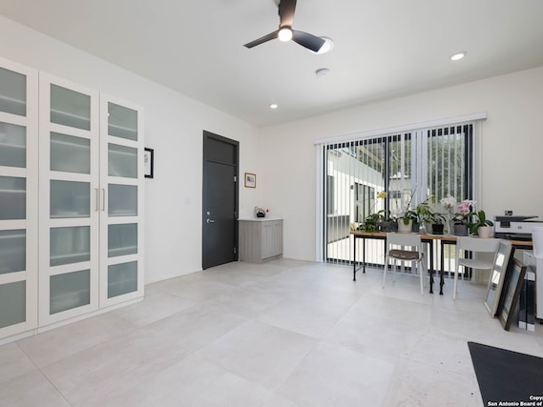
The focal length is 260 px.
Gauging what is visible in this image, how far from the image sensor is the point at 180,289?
11.7 feet

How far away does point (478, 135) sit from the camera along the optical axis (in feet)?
12.8

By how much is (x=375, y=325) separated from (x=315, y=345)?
741mm

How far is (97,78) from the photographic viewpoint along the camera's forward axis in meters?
3.21

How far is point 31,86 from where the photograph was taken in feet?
7.49

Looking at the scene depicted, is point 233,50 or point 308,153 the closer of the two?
point 233,50

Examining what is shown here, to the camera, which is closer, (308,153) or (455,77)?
(455,77)

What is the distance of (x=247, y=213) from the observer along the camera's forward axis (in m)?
5.72

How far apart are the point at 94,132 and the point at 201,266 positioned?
278 centimetres

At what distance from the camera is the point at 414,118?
14.3 ft

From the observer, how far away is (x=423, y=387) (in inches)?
66.6

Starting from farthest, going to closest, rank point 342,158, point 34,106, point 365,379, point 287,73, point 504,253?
point 342,158 > point 287,73 > point 504,253 > point 34,106 > point 365,379

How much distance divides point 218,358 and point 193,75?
354cm

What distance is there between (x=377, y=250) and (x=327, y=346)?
10.0 ft

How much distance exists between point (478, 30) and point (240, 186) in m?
4.19

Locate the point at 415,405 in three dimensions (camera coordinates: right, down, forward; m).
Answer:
(0.84, 1.18, 1.54)

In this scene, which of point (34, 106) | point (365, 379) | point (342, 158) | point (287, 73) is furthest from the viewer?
point (342, 158)

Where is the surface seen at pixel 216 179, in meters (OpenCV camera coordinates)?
(-1.08, -0.46, 5.01)

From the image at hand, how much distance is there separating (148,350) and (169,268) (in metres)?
2.10

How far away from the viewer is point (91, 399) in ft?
5.03

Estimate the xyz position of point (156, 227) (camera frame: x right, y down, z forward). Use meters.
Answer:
(-1.75, 0.36, 3.88)

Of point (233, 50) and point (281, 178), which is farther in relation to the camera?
point (281, 178)

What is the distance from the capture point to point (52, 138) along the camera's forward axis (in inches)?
95.7
